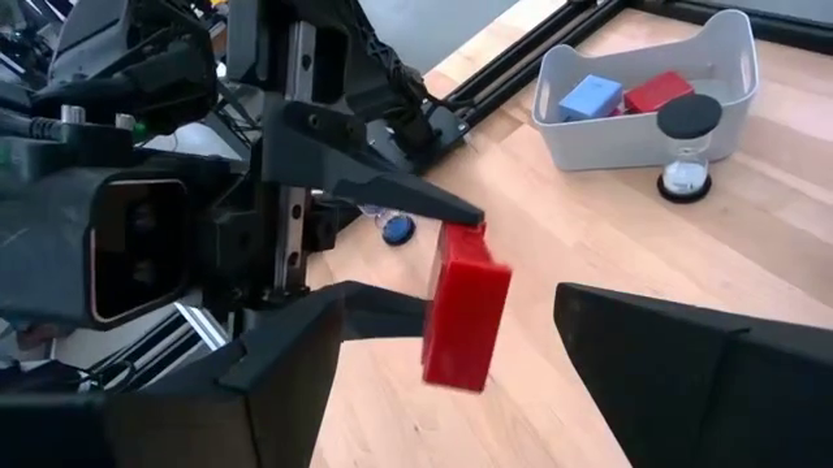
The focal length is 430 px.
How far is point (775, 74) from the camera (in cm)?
45.2
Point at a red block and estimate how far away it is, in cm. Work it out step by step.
Location: (470, 280)
Edge pixels: (432, 299), (502, 312)
Apparent span = √((502 − 432)² + (312 − 299)²) = 71 px
Actual span ≈ 1.8 cm
Distance = focal length × actual span ÷ apparent span = 430 × 1.8 ÷ 71 = 10.9 cm
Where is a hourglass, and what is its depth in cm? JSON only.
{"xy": [690, 115], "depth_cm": 35.3}
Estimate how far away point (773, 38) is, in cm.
47.7
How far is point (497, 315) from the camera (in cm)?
10.7
